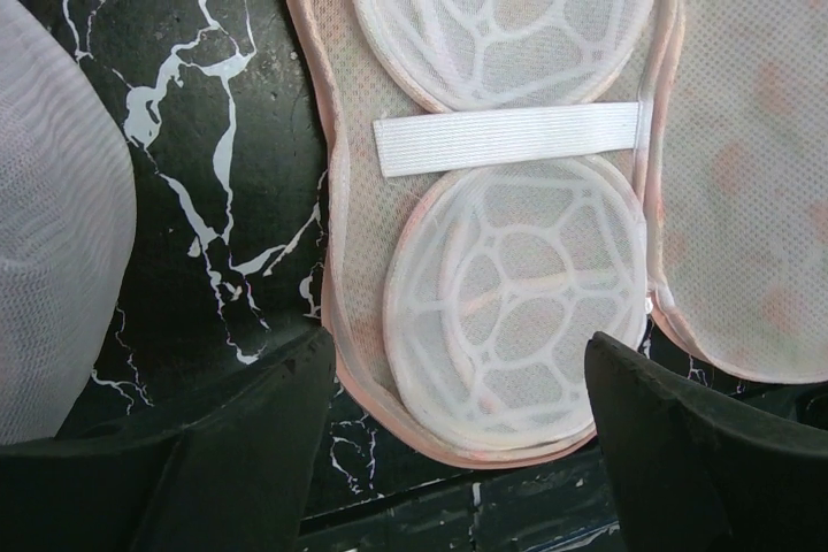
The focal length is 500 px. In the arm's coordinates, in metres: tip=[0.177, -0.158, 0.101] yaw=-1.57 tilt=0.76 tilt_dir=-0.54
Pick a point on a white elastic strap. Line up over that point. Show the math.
White elastic strap: pixel (443, 143)
Spot straight below the gripper: (390, 289)
Gap right in the image ≈ 0.024 m
Gap up in the image ≈ 0.059 m
Image right, in the arm's axes = (cos(yaw), sin(yaw)) = (cos(-1.57), sin(-1.57)) = (0.001, -1.000)
Image up, in the arm's axes = (-sin(yaw), cos(yaw)) = (1.000, 0.001)
Move = gap right × image right + gap up × image up = 0.024 × (0.001, -1.000) + 0.059 × (1.000, 0.001) = (0.059, -0.024) m
Target = tip + move = (0.177, -0.158) + (0.059, -0.024) = (0.236, -0.182) m
Length of the move = √(0.059² + (-0.024)²) = 0.064 m
Lined up already (within 0.02 m)? 0.064 ≥ 0.02, so no
